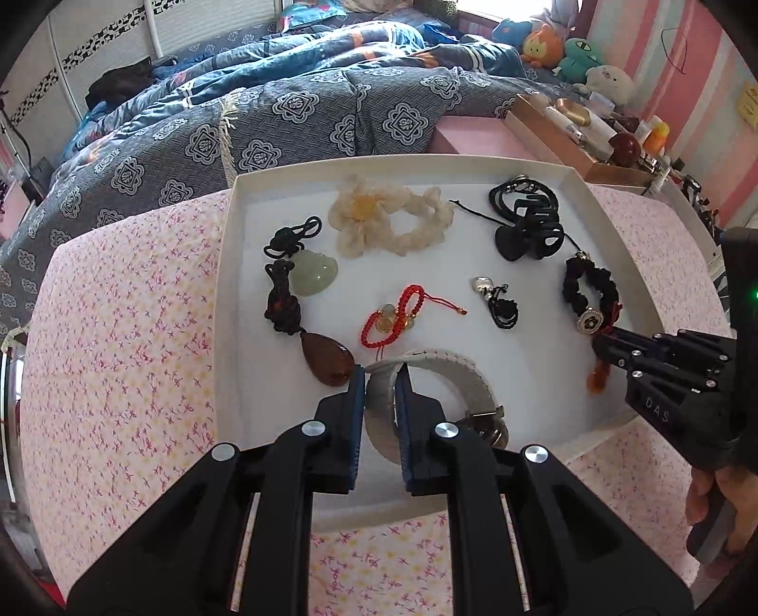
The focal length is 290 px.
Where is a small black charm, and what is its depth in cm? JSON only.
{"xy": [499, 306], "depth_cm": 18.4}
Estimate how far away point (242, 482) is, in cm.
6.1
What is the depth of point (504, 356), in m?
0.178
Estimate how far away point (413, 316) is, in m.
0.183
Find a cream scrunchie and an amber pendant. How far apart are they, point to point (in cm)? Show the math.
Cream scrunchie: pixel (388, 223), depth ≈ 20.3 cm
Amber pendant: pixel (329, 362), depth ≈ 16.1 cm
Gap in the image plane ≈ 9.6 cm
Depth gap = 20.3 - 16.1 = 4.2 cm
Total distance = sqrt(gap in the image plane^2 + depth gap^2) = sqrt(9.6^2 + 4.2^2) = 10.5 cm
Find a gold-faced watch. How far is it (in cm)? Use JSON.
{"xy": [454, 374], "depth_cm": 13.9}
